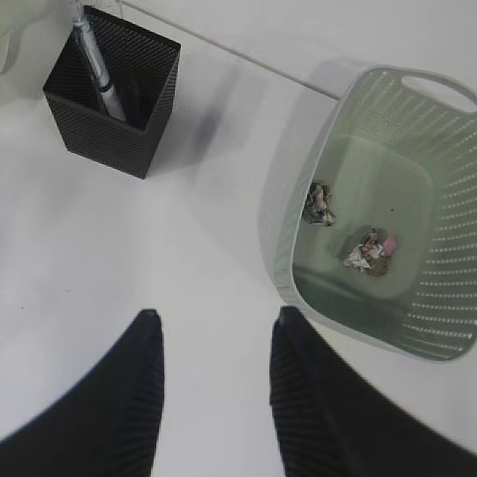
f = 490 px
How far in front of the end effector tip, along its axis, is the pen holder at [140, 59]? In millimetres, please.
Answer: Approximately 292 millimetres.
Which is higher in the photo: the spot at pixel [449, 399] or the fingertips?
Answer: The fingertips are higher in the photo.
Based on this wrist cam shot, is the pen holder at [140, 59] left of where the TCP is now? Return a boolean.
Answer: True
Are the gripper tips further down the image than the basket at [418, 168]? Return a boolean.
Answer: True.
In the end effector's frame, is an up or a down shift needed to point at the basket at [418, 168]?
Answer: In the gripper frame, the vertical direction toward the basket at [418, 168] is down.
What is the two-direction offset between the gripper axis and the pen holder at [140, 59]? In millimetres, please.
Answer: The sideways and vertical offset from the gripper's axis to the pen holder at [140, 59] is 52 millimetres to the left and 30 millimetres up.
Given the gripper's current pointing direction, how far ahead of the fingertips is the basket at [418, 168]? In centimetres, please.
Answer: Looks like 33.9 centimetres.
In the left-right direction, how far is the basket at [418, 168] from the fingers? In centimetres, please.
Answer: 19.9 centimetres to the right to line up with the basket at [418, 168].
